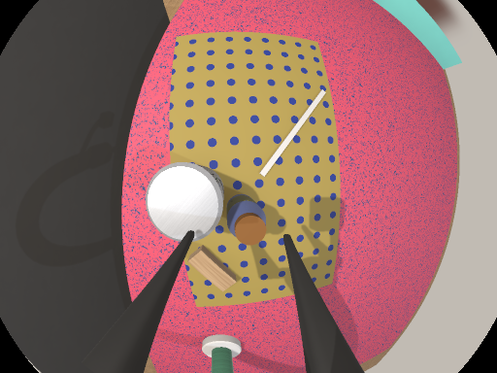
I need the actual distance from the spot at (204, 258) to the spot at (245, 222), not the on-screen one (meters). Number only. 0.126
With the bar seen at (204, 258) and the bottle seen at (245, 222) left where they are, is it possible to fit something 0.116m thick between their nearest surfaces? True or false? False
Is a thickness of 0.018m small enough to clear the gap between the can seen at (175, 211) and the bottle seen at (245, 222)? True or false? False
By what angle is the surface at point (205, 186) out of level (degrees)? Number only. 0
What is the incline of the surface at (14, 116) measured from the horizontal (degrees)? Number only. 90
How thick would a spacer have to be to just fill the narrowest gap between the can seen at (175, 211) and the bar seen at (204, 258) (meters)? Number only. 0.049
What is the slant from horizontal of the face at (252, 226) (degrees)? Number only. 0
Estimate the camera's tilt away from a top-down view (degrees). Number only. 9
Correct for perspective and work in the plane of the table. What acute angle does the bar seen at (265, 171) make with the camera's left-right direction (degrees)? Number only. 53
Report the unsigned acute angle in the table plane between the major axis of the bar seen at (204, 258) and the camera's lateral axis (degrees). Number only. 49
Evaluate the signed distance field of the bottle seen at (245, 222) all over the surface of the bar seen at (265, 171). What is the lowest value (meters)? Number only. 0.037
